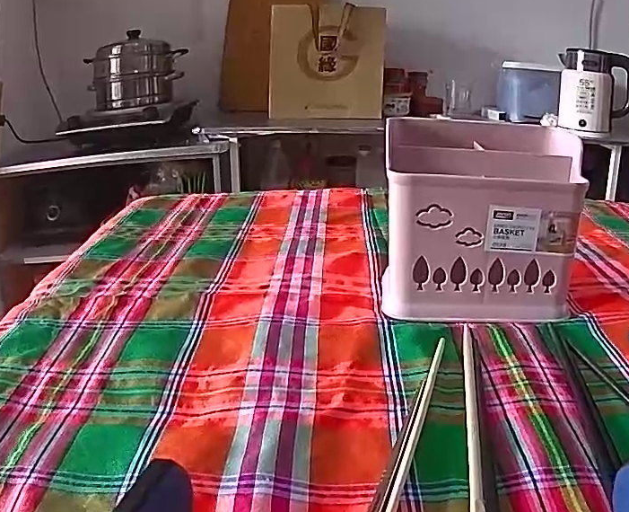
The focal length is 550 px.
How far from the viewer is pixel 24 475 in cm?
25.2

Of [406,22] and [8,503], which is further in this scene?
[406,22]

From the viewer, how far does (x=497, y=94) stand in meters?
1.705

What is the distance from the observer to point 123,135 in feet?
4.408

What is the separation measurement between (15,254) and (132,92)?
22.27 inches

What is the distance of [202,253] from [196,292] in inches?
4.09

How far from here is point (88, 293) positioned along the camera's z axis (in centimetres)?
46.0

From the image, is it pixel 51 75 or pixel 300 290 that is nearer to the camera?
pixel 300 290

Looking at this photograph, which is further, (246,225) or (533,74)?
(533,74)

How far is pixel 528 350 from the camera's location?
0.351 meters

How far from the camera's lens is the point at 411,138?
453 mm

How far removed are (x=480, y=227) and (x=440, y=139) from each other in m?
0.106

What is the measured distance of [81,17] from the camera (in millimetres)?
1635

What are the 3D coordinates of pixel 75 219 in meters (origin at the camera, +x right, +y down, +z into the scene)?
(-0.698, -0.116, 1.501)

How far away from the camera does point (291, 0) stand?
1.609 m

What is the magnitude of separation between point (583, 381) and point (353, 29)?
1.305 m

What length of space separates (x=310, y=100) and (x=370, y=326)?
119.3 cm

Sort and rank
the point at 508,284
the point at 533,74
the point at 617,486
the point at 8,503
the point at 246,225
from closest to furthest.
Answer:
the point at 617,486 → the point at 8,503 → the point at 508,284 → the point at 246,225 → the point at 533,74

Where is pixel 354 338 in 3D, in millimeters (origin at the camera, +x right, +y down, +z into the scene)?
(27, 56, 376)

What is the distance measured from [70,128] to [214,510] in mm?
1348

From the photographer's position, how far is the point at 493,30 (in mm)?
1644

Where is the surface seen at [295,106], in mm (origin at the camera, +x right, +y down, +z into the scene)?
(-60, -410, 1485)

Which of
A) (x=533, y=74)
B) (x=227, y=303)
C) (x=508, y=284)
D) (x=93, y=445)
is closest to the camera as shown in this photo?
(x=93, y=445)
